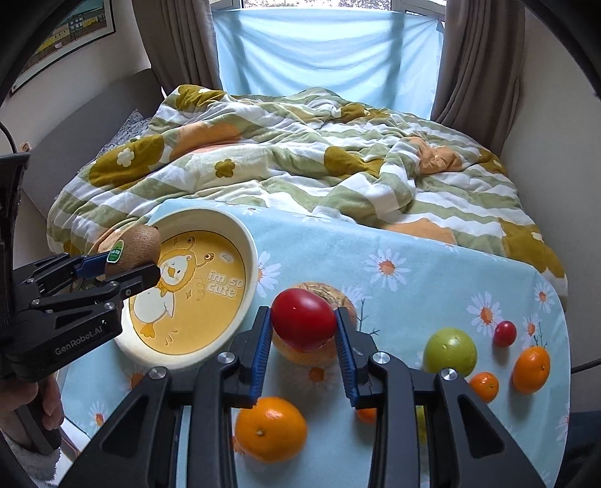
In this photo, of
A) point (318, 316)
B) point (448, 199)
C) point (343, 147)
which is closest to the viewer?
point (318, 316)

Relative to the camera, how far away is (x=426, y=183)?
2.060 feet

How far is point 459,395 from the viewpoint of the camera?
0.053 meters

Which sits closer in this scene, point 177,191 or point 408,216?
point 408,216

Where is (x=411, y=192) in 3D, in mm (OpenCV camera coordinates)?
(297, -172, 555)

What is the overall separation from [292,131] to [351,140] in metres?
0.218

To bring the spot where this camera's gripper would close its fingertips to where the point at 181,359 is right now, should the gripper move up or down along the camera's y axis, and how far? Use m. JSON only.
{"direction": "down", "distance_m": 0.057}

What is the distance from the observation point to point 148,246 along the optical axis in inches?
6.10

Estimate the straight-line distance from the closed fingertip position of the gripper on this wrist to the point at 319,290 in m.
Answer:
0.057

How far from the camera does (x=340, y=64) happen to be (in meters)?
0.952

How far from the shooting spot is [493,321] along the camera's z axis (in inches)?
7.94

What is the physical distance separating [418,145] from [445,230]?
36.4cm

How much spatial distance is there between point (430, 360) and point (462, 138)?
1.119m

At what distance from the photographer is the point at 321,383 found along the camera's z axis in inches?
7.44

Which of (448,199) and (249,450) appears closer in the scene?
(249,450)

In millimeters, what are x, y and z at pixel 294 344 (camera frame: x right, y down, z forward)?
(-3, 44, 109)

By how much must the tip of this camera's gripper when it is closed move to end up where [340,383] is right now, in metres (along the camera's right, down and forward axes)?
(0.035, 0.080, 0.059)

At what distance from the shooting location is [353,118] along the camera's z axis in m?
0.850

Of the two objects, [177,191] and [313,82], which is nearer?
[177,191]

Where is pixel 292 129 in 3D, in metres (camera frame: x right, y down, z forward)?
(-0.031, -0.455, 0.736)

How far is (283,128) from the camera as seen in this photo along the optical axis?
74.5cm

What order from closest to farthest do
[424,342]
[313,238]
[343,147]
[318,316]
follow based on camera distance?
[318,316]
[424,342]
[313,238]
[343,147]

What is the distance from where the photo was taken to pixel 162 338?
207 millimetres

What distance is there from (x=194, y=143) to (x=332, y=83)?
91.3cm

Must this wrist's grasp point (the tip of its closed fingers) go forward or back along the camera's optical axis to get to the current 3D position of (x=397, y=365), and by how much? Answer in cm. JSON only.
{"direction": "back", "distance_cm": 5.7}

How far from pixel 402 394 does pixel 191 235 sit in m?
0.293

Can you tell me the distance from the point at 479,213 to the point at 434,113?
845 mm
